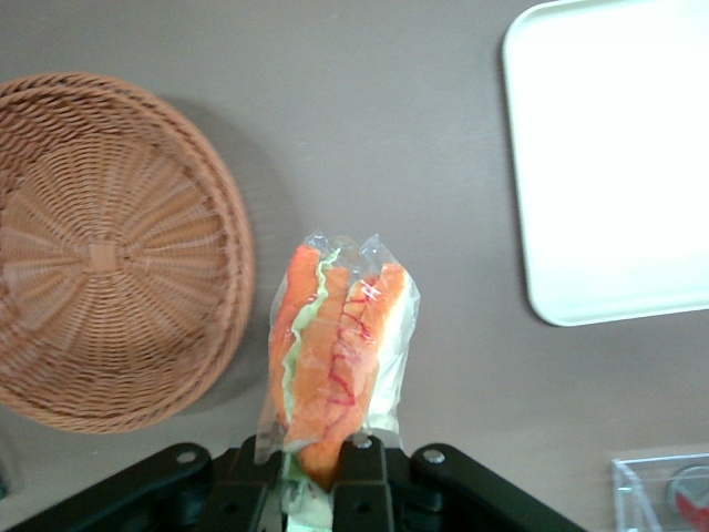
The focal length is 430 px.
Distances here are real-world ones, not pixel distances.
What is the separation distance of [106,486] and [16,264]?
0.393 metres

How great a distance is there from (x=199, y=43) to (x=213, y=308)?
23.2 cm

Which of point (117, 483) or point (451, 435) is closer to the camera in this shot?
point (117, 483)

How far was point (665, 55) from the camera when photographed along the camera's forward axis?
346mm

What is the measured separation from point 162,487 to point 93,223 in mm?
350

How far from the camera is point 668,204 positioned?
1.176 feet

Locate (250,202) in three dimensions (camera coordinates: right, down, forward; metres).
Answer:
(-0.096, -0.062, 0.385)

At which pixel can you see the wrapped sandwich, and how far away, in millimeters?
[335, 348], 136 millimeters

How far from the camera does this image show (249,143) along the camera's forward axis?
0.379 meters

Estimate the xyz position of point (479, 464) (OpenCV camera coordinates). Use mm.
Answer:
(30, 48, 106)

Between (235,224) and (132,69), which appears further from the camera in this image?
(132,69)

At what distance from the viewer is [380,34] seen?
362 mm

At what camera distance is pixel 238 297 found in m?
0.337

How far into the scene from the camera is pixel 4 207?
0.386 metres

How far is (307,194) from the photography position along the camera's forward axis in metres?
0.381

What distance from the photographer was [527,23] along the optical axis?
1.144 feet

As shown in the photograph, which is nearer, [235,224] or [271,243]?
[235,224]

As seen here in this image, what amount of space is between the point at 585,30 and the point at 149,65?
0.371m
